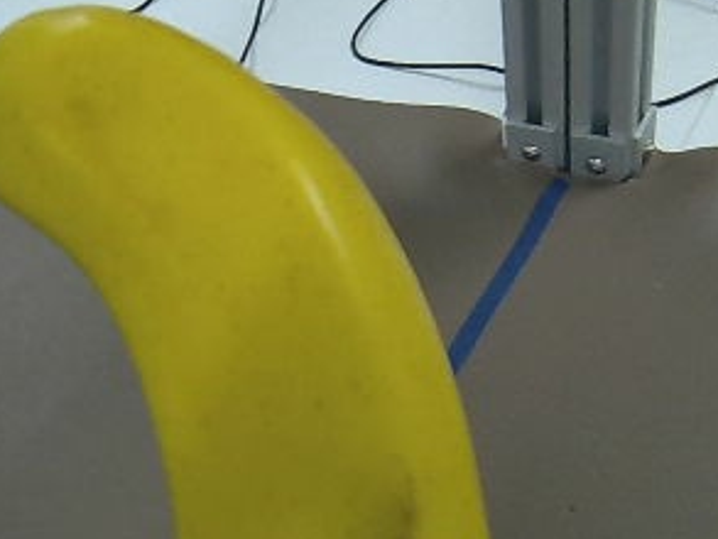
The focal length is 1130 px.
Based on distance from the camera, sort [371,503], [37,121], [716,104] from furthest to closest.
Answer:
1. [716,104]
2. [37,121]
3. [371,503]

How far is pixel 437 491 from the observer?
0.099 metres

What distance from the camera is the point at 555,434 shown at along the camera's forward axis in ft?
1.590

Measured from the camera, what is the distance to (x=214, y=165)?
11.0cm

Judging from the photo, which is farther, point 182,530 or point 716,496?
point 716,496

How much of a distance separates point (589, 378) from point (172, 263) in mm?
417

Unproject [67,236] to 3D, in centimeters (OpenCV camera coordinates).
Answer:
(-3.0, -0.4, 11.7)

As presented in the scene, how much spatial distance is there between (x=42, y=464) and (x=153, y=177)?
1.421 ft

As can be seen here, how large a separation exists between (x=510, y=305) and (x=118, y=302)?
1.448 feet

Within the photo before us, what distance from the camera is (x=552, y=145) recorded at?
59.8cm

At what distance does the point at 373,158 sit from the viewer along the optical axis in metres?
0.640

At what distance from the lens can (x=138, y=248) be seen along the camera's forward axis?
0.109 metres

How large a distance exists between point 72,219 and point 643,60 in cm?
47.5

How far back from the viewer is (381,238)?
0.357ft

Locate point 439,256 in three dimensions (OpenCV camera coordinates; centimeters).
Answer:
(3.9, -0.6, 57.4)

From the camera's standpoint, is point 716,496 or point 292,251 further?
point 716,496

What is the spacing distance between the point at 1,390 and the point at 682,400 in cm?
32.0

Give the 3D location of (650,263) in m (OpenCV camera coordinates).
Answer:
(0.134, -0.002, 0.549)

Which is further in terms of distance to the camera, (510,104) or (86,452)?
(510,104)

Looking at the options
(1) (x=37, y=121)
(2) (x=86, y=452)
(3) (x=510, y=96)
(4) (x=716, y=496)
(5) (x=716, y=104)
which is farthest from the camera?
(5) (x=716, y=104)

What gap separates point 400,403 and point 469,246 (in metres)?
0.480

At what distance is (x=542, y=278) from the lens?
1.815 ft

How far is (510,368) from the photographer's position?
1.686ft
